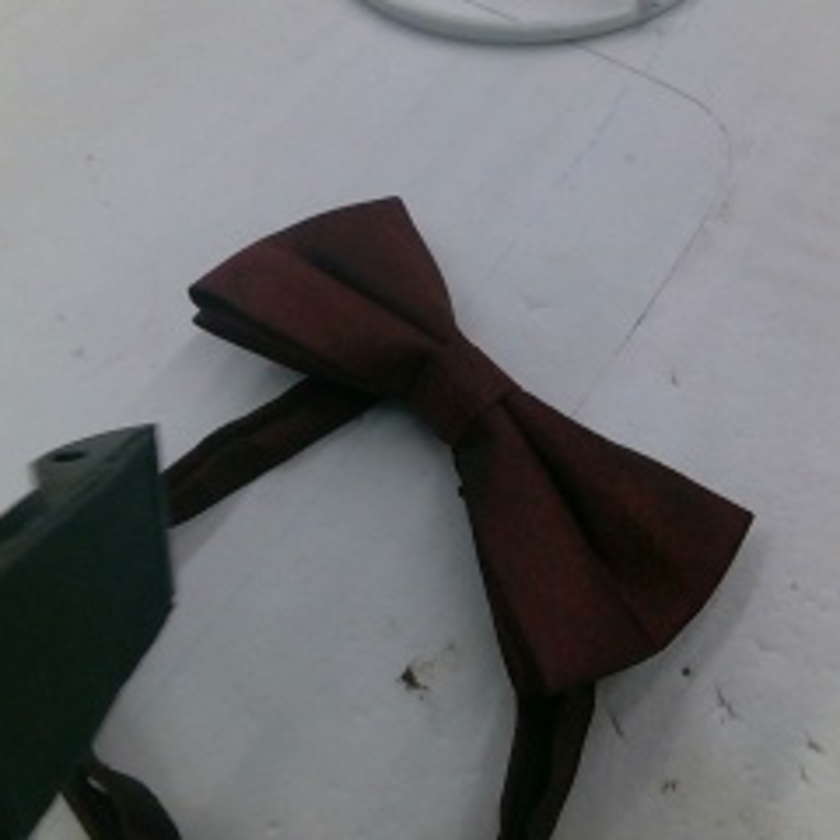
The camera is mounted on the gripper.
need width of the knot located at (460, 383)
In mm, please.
18 millimetres
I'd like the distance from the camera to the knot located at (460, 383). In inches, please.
The depth is 5.9 inches.
